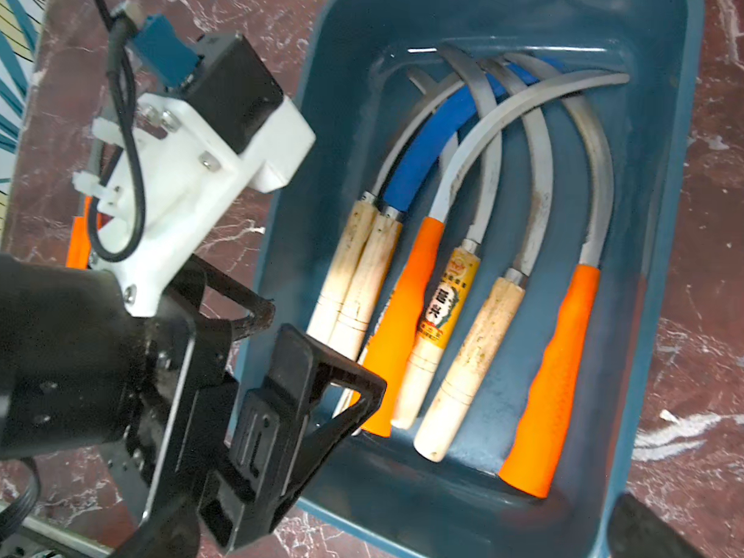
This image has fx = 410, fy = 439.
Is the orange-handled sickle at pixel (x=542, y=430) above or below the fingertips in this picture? In the picture, the orange-handled sickle at pixel (x=542, y=430) is above the fingertips.
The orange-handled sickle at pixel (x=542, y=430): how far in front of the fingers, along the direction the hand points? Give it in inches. Still 5.4in.
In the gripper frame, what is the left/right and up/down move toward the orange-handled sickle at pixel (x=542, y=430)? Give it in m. It's 0.092m right and 0.113m down in the gripper's frame.
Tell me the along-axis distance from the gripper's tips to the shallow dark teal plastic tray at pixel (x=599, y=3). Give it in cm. That'd be 26.3cm.
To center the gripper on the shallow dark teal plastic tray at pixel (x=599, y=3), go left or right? Pretty sure it's right.
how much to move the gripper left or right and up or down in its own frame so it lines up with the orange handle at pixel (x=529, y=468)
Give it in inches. To line the gripper up with the orange handle at pixel (x=529, y=468) in its own frame, it should move 3.3in right and 5.2in down.
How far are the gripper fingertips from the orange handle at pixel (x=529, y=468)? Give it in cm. roughly 20.1cm
